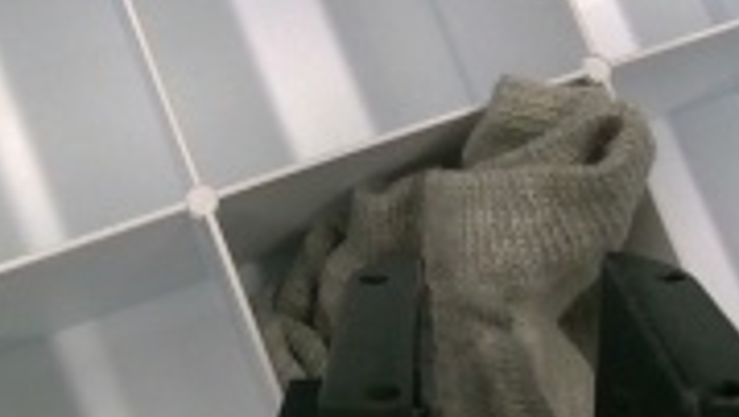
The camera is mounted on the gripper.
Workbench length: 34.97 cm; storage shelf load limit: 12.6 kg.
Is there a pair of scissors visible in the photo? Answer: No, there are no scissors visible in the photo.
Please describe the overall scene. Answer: A crumpled grey knitted item rests in one compartment of a pale, divided container. Two dark gripper fingers reach in from the bottom edge of the view, on either side of part of the fabric. The other compartments in view appear empty.
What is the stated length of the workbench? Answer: 34.97 cm
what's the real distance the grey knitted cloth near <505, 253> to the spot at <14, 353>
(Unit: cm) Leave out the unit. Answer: 9.8
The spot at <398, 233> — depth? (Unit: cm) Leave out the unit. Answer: 12.7
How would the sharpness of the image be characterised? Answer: Rather soft and slightly blurry.
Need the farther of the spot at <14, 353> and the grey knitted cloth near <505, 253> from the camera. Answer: spot at <14, 353>
